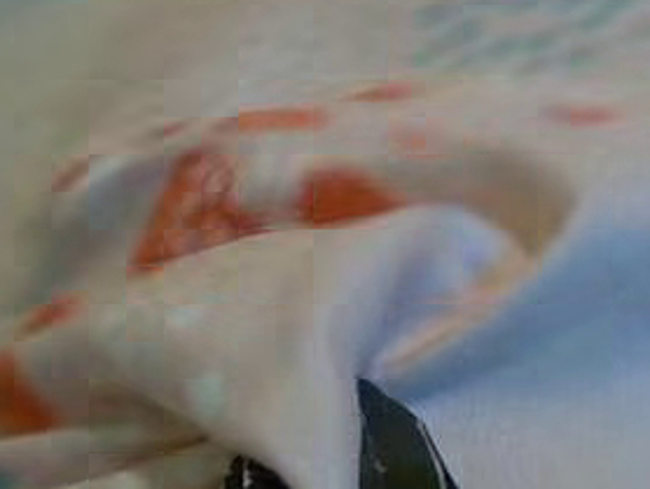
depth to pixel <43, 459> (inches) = 5.5
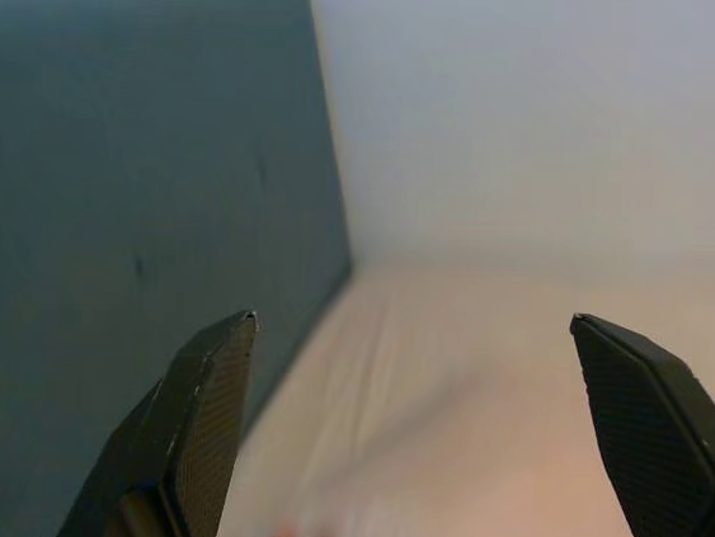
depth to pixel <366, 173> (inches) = 32.5
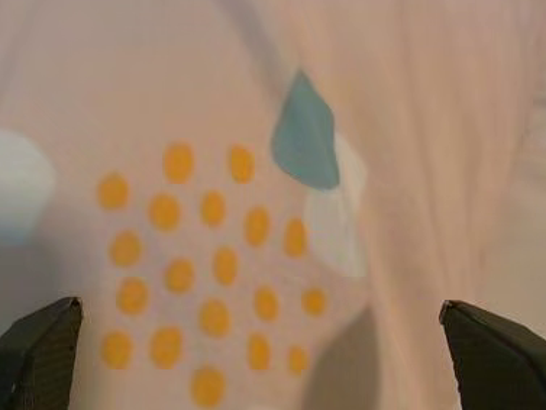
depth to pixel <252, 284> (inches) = 4.9
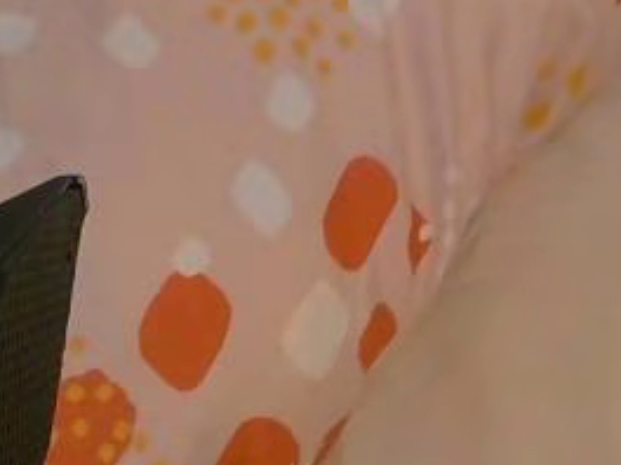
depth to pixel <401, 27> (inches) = 13.4
